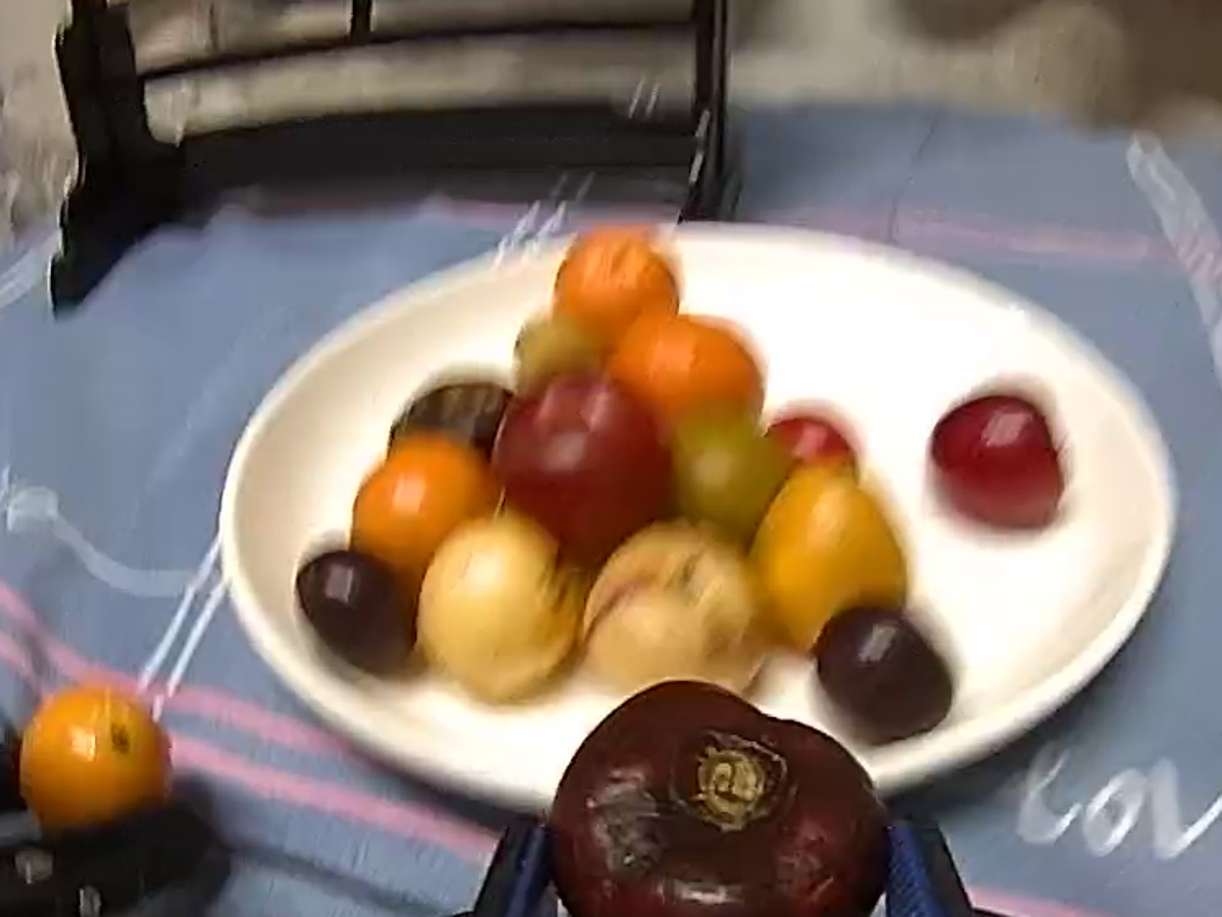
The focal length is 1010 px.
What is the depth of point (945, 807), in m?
0.207
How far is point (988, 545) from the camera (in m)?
0.267
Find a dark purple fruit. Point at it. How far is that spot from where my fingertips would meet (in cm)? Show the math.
Where the fingertips would meet: pixel (738, 864), depth ~ 12.9 cm
Dark purple fruit: pixel (722, 857), depth ~ 11.3 cm
Ahead = object depth - fingertip depth = 11.3 - 12.9 = -1.6 cm
Right of the fingertips ~ -0.2 cm
Down from the fingertips ~ -0.5 cm
Total distance = sqrt(ahead**2 + right**2 + down**2) = sqrt((-1.6)**2 + (-0.2)**2 + (-0.5)**2) = 1.7 cm
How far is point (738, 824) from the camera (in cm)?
11.6
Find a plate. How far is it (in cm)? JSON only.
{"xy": [1088, 566], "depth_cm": 24.5}
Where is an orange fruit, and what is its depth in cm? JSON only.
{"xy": [91, 755], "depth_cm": 16.4}
